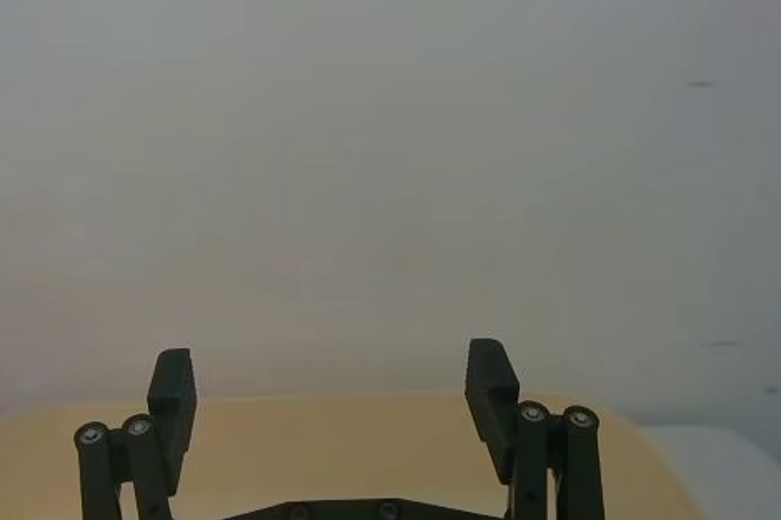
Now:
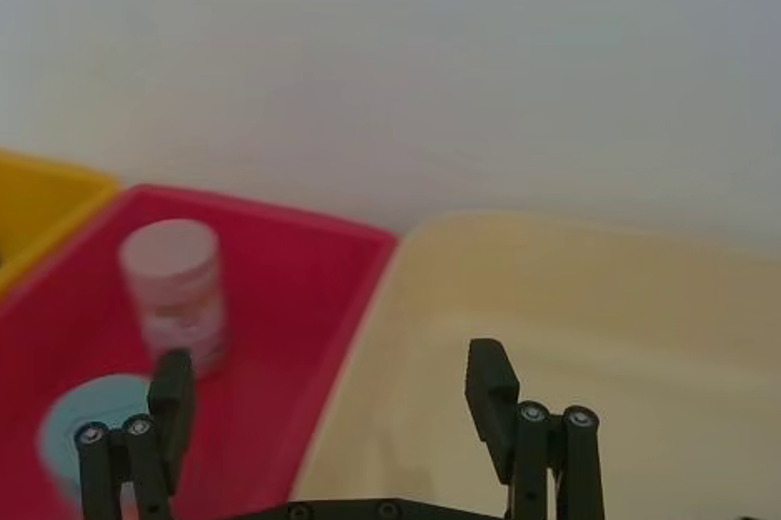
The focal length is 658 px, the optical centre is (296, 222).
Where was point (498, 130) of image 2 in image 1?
[55, 317]
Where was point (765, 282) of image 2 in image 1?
[303, 426]
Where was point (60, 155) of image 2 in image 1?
out of view
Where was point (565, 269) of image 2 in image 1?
hidden
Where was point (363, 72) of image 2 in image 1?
out of view
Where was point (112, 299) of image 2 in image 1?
out of view
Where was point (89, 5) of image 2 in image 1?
out of view
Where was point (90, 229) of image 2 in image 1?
out of view
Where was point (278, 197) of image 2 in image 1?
out of view
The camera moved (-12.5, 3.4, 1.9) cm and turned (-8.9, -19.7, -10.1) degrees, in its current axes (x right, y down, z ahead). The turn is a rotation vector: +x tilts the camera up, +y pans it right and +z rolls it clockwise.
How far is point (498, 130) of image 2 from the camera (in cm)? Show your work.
Match in image 1: (55, 317)
Lens distortion: small
Corrected for the turn = (55, 317) rotated by (8.9, 19.7, 10.1) degrees = (288, 190)
Disparity in x = 288 − 498 = -210 px
Pixels from centre = 288 − 296 = -8 px
Depth = (focal length × move right − pixels from centre × move ahead) ÷ disparity = (658 × (-12.5) − (-8) × 1.9) ÷ (-210) = (-8225 − (-15.2)) ÷ (-210) = -8209.8 ÷ (-210) = 39.1 cm
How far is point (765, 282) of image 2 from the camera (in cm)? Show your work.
Match in image 1: (303, 426)
Lens distortion: small
Corrected for the turn = (303, 426) rotated by (8.9, 19.7, 10.1) degrees = (505, 344)
Disparity in x = 505 − 765 = -260 px
Pixels from centre = 505 − 296 = 209 px
Depth = (focal length × move right − pixels from centre × move ahead) ÷ disparity = (658 × (-12.5) − 209 × 1.9) ÷ (-260) = (-8225 − 397.1) ÷ (-260) = -8622.1 ÷ (-260) = 33.2 cm
